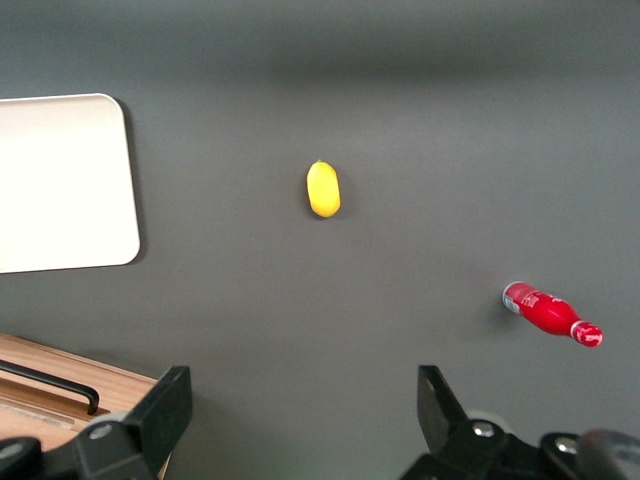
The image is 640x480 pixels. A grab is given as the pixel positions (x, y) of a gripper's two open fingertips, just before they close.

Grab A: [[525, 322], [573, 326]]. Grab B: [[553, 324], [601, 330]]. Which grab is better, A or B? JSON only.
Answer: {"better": "B", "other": "finger_hits_object"}

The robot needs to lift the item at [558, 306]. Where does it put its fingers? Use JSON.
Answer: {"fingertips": [[567, 350], [578, 306]]}

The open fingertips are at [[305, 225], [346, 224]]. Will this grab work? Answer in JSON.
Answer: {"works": false, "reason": "misses"}

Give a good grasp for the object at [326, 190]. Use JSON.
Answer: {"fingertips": [[302, 191], [343, 188]]}

